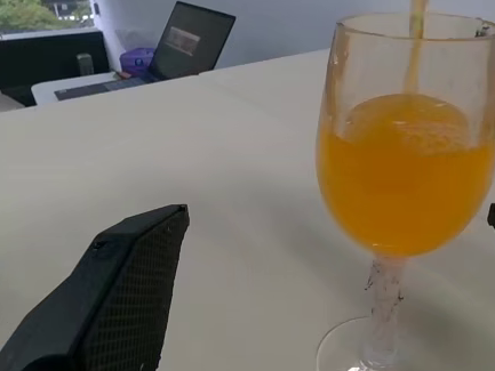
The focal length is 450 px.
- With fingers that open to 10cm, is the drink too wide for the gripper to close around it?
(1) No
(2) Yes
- 1
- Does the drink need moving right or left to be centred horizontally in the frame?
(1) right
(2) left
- 2
